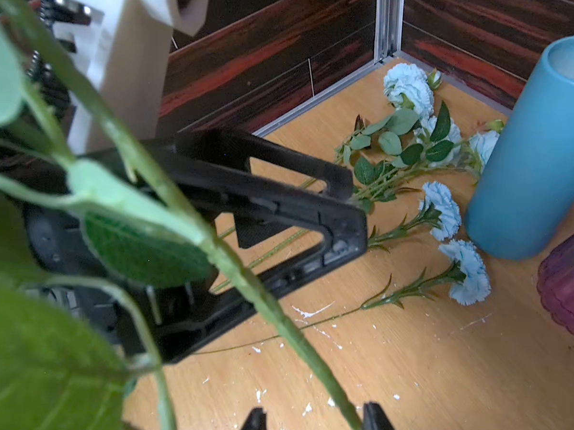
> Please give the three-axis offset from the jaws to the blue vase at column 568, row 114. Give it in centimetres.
21.4 cm right, then 5.5 cm up, then 22.0 cm forward
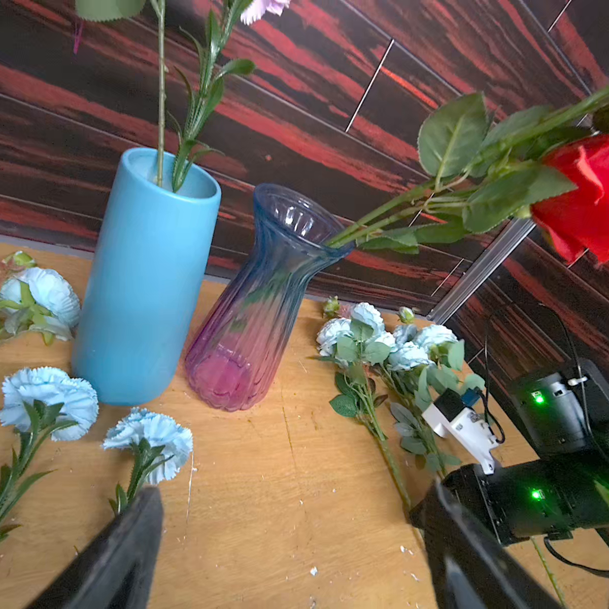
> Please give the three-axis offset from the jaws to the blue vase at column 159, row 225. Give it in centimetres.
8.6 cm left, then 3.0 cm up, then 17.2 cm forward
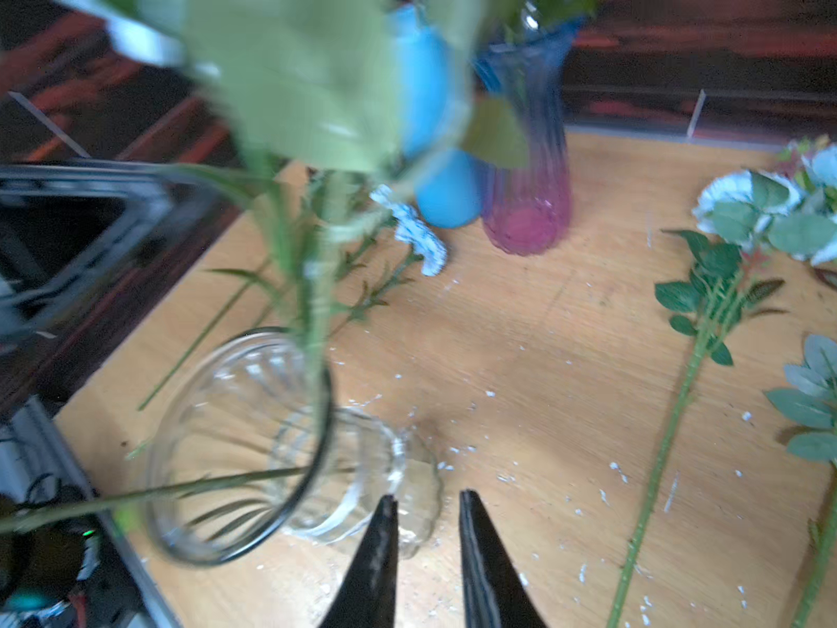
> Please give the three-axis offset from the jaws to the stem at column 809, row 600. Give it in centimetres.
25.1 cm right, then 17.0 cm down, then 6.4 cm forward
